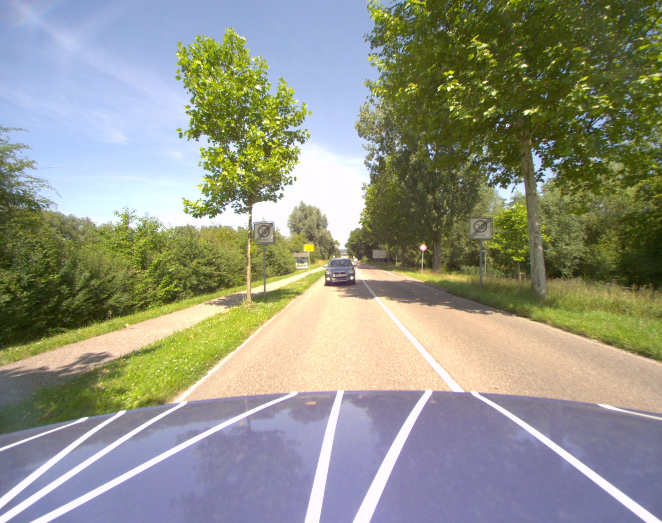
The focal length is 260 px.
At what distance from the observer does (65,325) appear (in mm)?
7343

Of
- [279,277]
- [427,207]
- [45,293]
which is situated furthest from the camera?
[427,207]

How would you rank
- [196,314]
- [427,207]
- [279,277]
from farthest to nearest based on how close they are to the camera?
[427,207], [279,277], [196,314]

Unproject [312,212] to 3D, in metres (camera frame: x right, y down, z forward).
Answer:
(-5.49, -15.00, 79.67)

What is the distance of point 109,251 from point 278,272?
17.1m

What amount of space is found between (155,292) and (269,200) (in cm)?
683

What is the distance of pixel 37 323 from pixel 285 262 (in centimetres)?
2136

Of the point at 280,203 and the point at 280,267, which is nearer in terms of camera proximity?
the point at 280,203

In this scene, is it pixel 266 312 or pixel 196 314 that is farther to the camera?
pixel 196 314

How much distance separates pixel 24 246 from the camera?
6612 millimetres

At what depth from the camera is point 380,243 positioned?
74.0 metres

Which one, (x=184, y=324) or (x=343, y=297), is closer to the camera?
(x=184, y=324)

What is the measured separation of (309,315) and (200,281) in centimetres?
826

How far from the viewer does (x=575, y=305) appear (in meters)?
6.68

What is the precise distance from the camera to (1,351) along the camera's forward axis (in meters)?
6.17

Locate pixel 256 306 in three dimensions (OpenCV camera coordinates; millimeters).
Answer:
(-2688, 1625, 9598)

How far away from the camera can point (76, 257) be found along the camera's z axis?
26.4 ft

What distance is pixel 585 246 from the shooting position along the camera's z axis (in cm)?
2584

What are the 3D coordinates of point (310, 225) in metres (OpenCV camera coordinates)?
(-5.90, -10.75, 77.35)

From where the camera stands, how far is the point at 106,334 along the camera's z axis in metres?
7.04

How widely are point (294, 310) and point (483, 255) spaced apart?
4113 cm

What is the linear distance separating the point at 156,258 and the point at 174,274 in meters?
1.05

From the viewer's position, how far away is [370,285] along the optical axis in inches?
590
